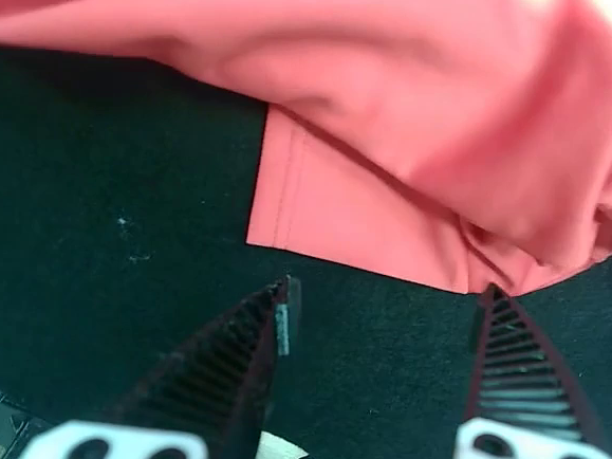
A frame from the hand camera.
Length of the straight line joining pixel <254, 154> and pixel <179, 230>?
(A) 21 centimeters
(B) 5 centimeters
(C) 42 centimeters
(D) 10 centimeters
(B)
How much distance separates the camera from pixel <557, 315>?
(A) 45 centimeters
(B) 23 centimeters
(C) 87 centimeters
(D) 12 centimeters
(B)
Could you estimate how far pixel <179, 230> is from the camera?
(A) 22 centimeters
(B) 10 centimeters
(A)
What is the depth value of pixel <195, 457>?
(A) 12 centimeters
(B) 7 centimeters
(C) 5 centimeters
(B)
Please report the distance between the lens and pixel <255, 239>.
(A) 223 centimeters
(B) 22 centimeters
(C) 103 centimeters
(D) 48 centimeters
(B)
